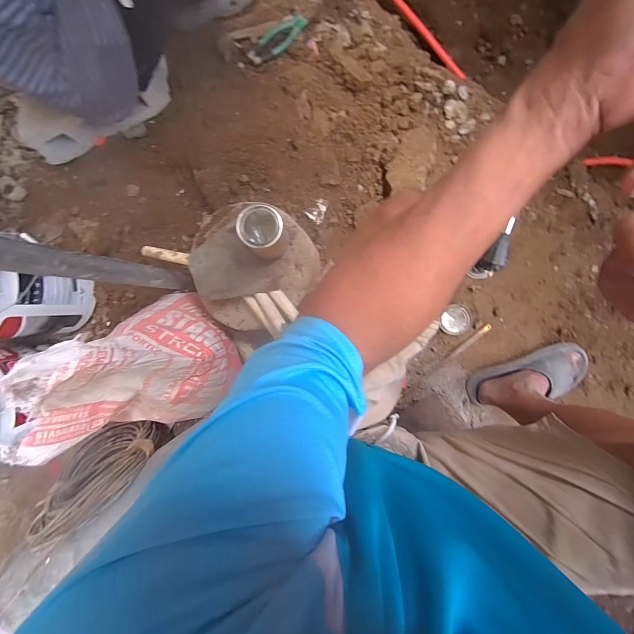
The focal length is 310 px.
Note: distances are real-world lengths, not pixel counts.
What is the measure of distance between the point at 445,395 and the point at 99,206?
1.06 m

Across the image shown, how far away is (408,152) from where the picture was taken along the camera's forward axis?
2.443 feet

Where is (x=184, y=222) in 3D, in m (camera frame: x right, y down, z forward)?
(-0.340, -0.244, 0.789)

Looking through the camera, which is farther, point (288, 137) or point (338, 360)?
point (288, 137)

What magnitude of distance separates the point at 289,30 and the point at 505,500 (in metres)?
1.06

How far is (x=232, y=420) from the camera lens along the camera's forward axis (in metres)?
0.18

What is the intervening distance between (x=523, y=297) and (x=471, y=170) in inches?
26.62

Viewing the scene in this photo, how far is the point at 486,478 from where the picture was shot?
40.5cm

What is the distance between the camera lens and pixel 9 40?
0.53 metres

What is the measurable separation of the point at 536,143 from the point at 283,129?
0.59m

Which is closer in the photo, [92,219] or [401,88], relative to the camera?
[401,88]

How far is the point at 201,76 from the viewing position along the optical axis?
0.78 m

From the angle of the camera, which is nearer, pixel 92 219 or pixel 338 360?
pixel 338 360

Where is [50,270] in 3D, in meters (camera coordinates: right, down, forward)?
(-0.401, -0.070, 0.461)

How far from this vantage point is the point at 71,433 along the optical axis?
1.914ft

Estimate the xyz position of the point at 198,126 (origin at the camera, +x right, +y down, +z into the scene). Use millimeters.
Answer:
(-273, -438, 708)

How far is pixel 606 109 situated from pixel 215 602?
0.32m

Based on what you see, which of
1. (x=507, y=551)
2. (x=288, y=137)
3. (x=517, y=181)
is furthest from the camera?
(x=288, y=137)

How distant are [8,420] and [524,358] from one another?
123.2cm

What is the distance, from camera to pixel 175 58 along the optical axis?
0.82 meters

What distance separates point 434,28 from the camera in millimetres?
997

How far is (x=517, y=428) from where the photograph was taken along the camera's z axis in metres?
0.46

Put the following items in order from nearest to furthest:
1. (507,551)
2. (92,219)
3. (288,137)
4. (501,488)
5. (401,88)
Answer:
1. (507,551)
2. (501,488)
3. (288,137)
4. (401,88)
5. (92,219)
